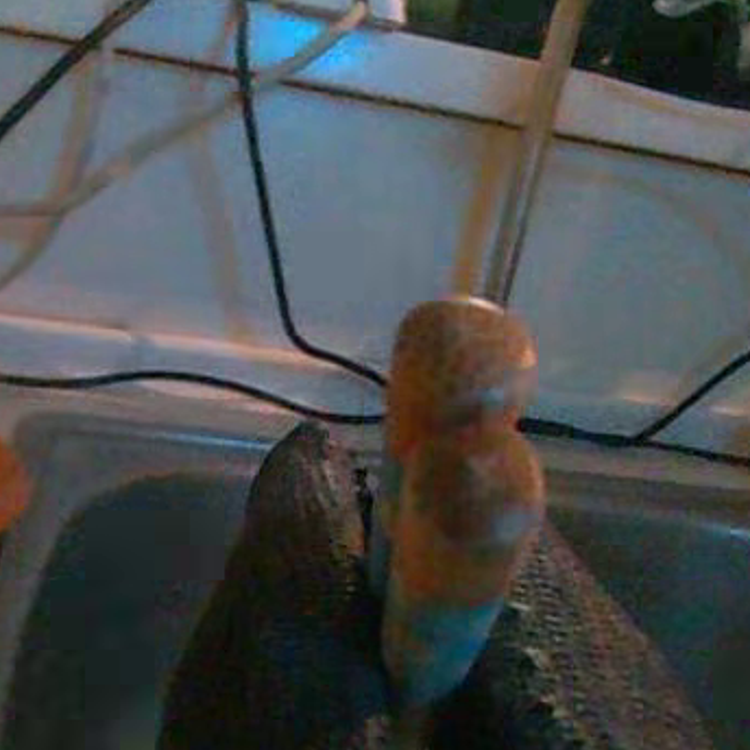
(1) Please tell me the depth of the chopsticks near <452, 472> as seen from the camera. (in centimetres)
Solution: Approx. 5.6 centimetres.
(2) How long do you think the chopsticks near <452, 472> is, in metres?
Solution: Approx. 0.029 metres.
